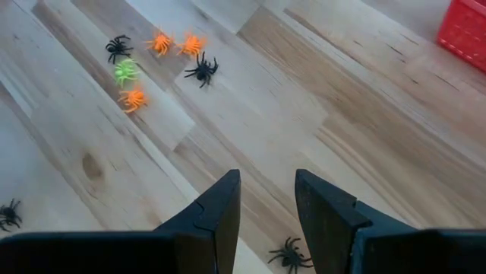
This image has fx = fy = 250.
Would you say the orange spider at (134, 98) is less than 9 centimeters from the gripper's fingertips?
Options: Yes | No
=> No
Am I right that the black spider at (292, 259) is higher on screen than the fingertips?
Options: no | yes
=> no
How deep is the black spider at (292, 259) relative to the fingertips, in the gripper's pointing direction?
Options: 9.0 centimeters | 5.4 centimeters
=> 5.4 centimeters
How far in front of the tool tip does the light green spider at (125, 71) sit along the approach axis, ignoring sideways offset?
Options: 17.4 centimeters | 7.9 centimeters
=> 17.4 centimeters
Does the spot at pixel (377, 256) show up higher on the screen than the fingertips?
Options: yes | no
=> no
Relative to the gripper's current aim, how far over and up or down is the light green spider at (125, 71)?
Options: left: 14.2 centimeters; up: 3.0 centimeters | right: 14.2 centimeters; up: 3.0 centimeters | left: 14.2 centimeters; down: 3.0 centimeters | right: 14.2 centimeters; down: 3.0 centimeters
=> left: 14.2 centimeters; up: 3.0 centimeters
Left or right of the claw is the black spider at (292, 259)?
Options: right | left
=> right
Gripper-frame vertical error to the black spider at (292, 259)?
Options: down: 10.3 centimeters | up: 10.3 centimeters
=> down: 10.3 centimeters
